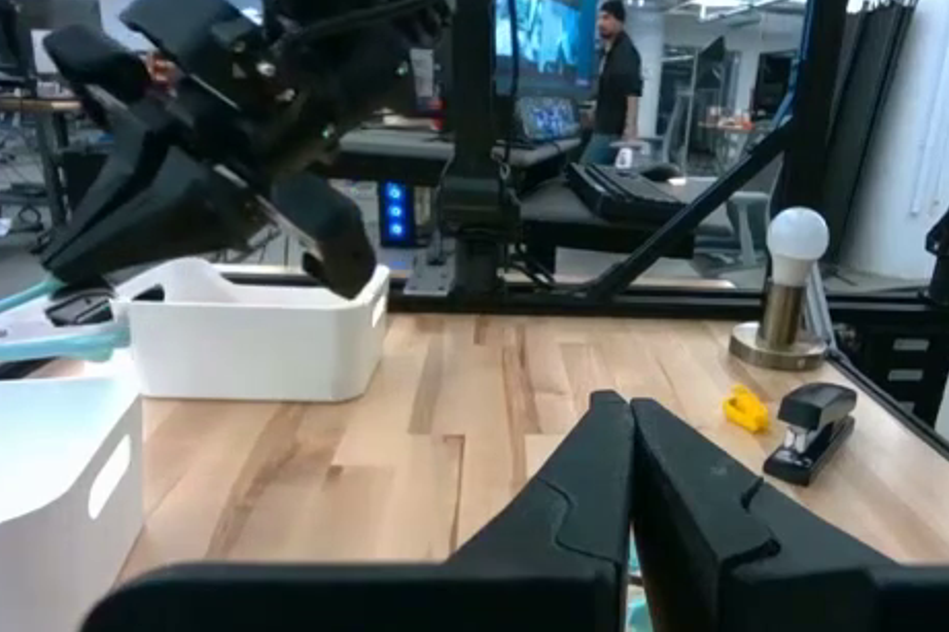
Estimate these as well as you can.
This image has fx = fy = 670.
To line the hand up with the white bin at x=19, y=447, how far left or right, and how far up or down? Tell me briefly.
0.282 metres to the left and 0.121 metres down, roughly.
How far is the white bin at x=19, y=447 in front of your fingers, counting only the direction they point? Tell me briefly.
0.185 metres along the approach axis.
